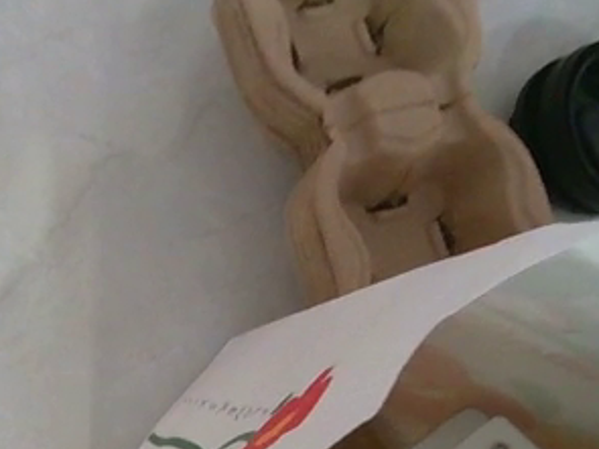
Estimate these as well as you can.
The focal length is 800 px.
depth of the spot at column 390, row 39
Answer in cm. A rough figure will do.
The spot at column 390, row 39 sits about 40cm away.
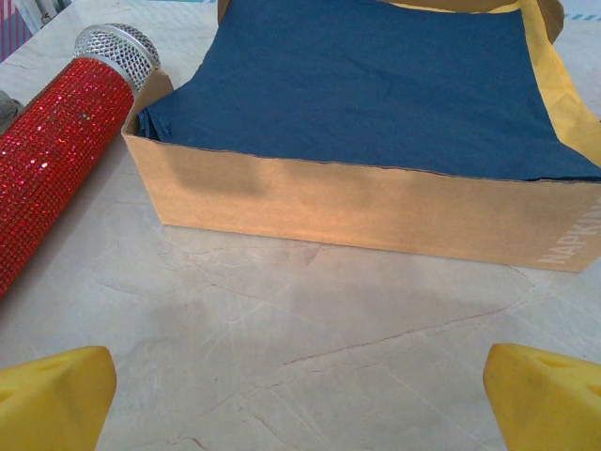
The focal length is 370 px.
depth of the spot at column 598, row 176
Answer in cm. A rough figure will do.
The spot at column 598, row 176 sits about 13cm away.
